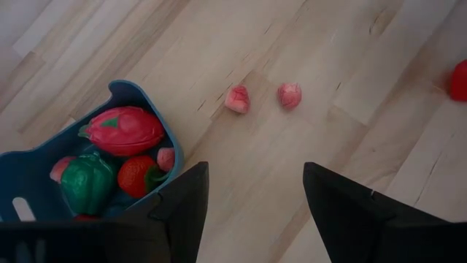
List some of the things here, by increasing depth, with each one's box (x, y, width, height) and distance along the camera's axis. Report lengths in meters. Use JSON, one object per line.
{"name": "red object", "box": [79, 107, 85, 49], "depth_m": 0.210}
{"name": "green bell pepper toy", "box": [61, 152, 56, 63], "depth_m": 0.213}
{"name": "red strawberry toy", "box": [117, 156, 51, 42], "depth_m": 0.217}
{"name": "blue plastic basket", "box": [0, 80, 183, 142], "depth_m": 0.222}
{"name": "red object", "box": [157, 148, 18, 24], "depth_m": 0.225}
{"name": "small pink toy", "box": [225, 85, 25, 29], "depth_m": 0.235}
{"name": "red object", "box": [50, 156, 26, 28], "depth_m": 0.236}
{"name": "small pink toy", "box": [277, 83, 24, 27], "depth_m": 0.236}

